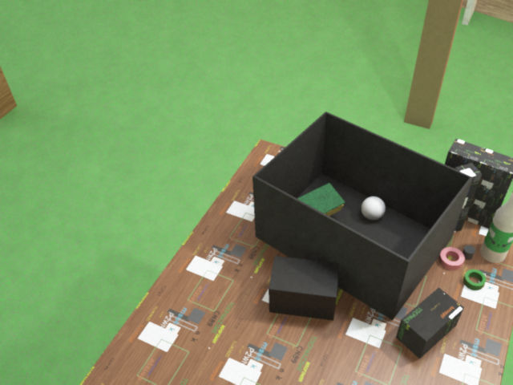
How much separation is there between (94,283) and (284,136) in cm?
128.0

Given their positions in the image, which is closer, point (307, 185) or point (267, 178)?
point (267, 178)

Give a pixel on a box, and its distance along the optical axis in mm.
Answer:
(303, 288), 1216 mm

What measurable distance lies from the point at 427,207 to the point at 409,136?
171.6 cm

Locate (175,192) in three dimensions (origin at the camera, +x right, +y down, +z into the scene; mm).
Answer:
(-408, 2, 2794)

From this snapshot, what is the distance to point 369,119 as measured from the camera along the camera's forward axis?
3.148 metres

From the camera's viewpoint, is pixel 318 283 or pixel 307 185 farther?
pixel 307 185

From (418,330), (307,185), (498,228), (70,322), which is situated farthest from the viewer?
(70,322)

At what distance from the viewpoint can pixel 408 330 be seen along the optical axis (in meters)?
1.176

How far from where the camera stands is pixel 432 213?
1.404 metres

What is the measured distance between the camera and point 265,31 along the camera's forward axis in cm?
383.5

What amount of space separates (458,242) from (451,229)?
0.075 meters

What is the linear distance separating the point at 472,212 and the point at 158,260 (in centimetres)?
148.7

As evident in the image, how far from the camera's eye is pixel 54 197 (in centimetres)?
279.6

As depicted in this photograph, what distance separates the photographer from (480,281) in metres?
1.325

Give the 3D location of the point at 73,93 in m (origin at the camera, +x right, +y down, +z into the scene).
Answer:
(-1.119, -0.605, 3.405)

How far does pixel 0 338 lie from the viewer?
225.8 cm

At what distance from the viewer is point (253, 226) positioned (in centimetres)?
146.7
